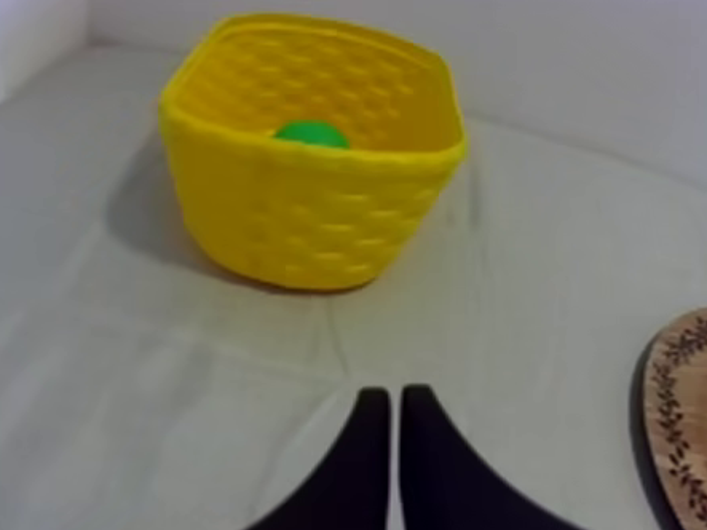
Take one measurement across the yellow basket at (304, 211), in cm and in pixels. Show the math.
True span ~ 17.5 cm
Edge pixels: (161, 122), (445, 183)
Span in the image = sqrt((445 - 161)**2 + (183 - 122)**2) = 290 px
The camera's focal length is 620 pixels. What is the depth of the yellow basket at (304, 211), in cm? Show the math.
Depth = focal length * true span / span in the image = 620 * 17.5 / 290 = 37.4 cm
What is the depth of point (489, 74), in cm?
66.2
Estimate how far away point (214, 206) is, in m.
0.36
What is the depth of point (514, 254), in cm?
50.8
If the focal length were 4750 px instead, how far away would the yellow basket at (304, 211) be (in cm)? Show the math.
Depth = focal length * true span / span in the image = 4750 * 17.5 / 290 = 286.6 cm
